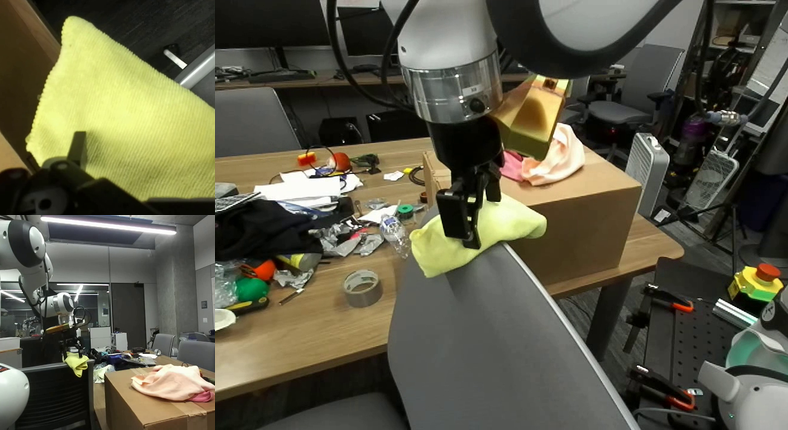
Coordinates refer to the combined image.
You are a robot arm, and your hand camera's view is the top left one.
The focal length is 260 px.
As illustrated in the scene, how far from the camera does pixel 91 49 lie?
15.6cm

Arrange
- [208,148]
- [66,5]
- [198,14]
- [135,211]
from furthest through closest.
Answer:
[66,5] → [198,14] → [208,148] → [135,211]

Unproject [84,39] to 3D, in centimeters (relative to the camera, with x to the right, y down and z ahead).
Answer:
(-1.4, -4.2, 15.7)

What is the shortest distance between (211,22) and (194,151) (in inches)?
45.40

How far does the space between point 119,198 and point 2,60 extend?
1.135ft

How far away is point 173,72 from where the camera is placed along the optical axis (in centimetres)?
122.8

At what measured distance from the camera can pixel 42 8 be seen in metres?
1.263

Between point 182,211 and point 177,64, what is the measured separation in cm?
107.4

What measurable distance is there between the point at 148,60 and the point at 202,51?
9.72 inches

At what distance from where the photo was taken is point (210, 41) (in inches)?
45.84

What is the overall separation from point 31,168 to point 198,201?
9.58 inches

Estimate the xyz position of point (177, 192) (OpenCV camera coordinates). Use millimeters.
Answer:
(40, 49, 148)

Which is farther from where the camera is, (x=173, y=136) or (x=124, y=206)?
(x=173, y=136)

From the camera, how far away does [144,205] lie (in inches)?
3.36

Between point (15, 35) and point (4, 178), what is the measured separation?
16.32 inches

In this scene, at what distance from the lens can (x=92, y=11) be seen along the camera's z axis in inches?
48.20

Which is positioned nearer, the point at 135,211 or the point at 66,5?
the point at 135,211

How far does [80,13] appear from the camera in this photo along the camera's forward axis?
4.060 feet

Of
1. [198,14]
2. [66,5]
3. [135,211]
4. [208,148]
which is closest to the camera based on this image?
[135,211]

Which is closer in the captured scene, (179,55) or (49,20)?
(179,55)

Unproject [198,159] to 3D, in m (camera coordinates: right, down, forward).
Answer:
(0.052, 0.029, 0.146)

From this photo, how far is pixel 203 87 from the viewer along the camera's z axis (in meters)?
0.157

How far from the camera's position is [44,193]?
0.110m
